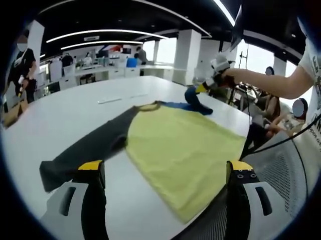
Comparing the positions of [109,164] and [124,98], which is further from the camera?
[124,98]

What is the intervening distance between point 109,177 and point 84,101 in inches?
20.20

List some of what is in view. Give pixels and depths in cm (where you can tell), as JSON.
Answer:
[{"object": "white table", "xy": [64, 114]}, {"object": "dark grey sleeve", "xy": [86, 150], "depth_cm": 22.0}, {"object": "mesh chair", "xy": [284, 169]}]

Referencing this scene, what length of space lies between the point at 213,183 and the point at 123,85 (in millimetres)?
848

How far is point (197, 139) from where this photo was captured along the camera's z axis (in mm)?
317

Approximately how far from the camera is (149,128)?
34.2cm

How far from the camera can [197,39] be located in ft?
11.251

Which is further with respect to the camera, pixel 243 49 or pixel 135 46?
pixel 135 46

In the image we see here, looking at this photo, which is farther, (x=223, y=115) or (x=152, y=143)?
(x=223, y=115)

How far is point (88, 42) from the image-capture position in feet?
11.429

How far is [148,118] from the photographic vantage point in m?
0.392

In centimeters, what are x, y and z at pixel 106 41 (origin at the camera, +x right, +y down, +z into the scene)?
(-323.3, -429.5, 414.6)

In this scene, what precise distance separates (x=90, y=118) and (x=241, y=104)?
2111 millimetres

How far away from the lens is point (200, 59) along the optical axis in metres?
4.158

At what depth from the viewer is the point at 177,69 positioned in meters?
3.278

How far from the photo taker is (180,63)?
4001 mm

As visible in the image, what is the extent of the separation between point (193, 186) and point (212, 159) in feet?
0.332

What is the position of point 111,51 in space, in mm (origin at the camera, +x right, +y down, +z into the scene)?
(-3032, -3735, 4602)
